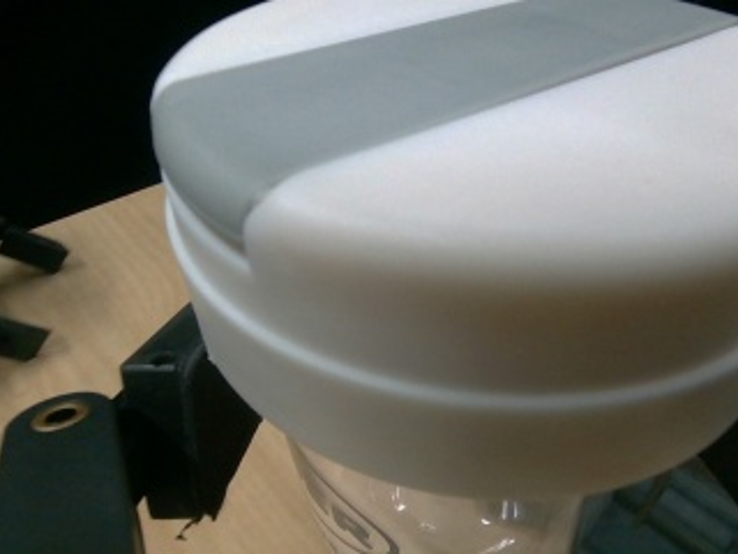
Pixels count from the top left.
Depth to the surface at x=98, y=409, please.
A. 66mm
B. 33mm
A. 66mm
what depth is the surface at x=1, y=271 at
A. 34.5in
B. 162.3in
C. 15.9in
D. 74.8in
C. 15.9in
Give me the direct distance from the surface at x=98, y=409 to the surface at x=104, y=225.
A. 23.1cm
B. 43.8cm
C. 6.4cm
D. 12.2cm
B. 43.8cm
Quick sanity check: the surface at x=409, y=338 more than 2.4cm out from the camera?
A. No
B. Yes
B. Yes
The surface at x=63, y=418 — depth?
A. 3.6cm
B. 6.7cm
B. 6.7cm
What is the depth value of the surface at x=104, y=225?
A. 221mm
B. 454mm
B. 454mm
